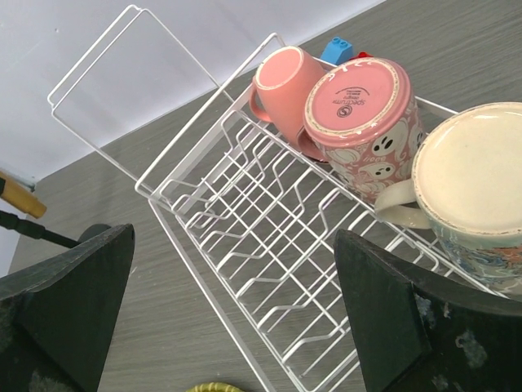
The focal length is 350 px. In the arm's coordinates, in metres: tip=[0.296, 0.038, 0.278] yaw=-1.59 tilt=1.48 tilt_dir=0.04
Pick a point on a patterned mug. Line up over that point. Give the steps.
Patterned mug: pixel (494, 185)
Spot straight below the gripper: (387, 342)
Offset right in the picture ≈ 0.104 m
Offset up in the picture ≈ 0.032 m
Picture right, in the arm's axes = (cos(yaw), sin(yaw)) = (cos(-1.59), sin(-1.59)) = (-0.019, -1.000)
Picture up, in the arm's axes = (-sin(yaw), cos(yaw)) = (1.000, -0.019)
Move = offset right × picture right + offset up × picture up = 0.104 × (-0.019, -1.000) + 0.032 × (1.000, -0.019) = (0.030, -0.105) m
Target = tip + move = (0.296, 0.038) + (0.030, -0.105) = (0.326, -0.067) m
Distance to move = √(0.030² + (-0.105)²) = 0.109 m
Already lined up (within 0.02 m)? 0.109 ≥ 0.02, so no
